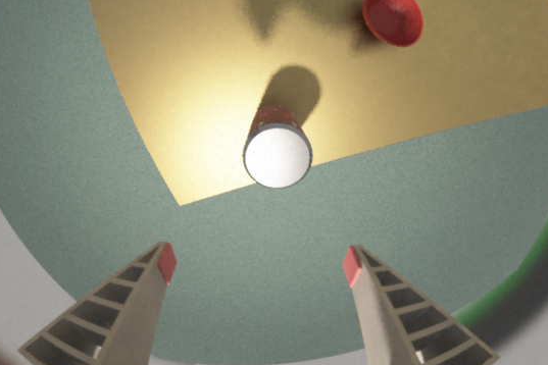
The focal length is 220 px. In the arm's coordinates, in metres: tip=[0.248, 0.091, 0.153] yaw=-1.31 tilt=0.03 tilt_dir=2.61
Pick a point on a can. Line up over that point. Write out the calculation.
Can: at (277, 149)
Where the gripper would land: (264, 159)
Offset right in the picture ≈ 0.011 m
Offset up in the picture ≈ 0.010 m
Picture right, in the arm's axes = (cos(yaw), sin(yaw)) = (cos(-1.31), sin(-1.31)) = (0.258, -0.966)
Picture up, in the arm's axes = (-sin(yaw), cos(yaw)) = (0.966, 0.258)
Move = offset right × picture right + offset up × picture up = 0.011 × (0.258, -0.966) + 0.010 × (0.966, 0.258) = (0.012, -0.008) m
Target = tip + move = (0.248, 0.091) + (0.012, -0.008) = (0.260, 0.083) m
Distance to move = √(0.012² + (-0.008)²) = 0.014 m
Already lined up (within 0.02 m)? 0.014 < 0.02, so yes
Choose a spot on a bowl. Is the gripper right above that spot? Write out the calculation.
Bowl: at (393, 15)
Where the gripper would land: (264, 159)
Offset right in the picture ≈ 0.177 m
Offset up in the picture ≈ 0.193 m
Picture right, in the arm's axes = (cos(yaw), sin(yaw)) = (cos(-1.31), sin(-1.31)) = (0.258, -0.966)
Picture up, in the arm's axes = (-sin(yaw), cos(yaw)) = (0.966, 0.258)
Move = offset right × picture right + offset up × picture up = 0.177 × (0.258, -0.966) + 0.193 × (0.966, 0.258) = (0.232, -0.121) m
Target = tip + move = (0.248, 0.091) + (0.232, -0.121) = (0.480, -0.030) m
Distance to move = √(0.232² + (-0.121)²) = 0.262 m
Lined up (within 0.02 m)? 0.262 ≥ 0.02, so no
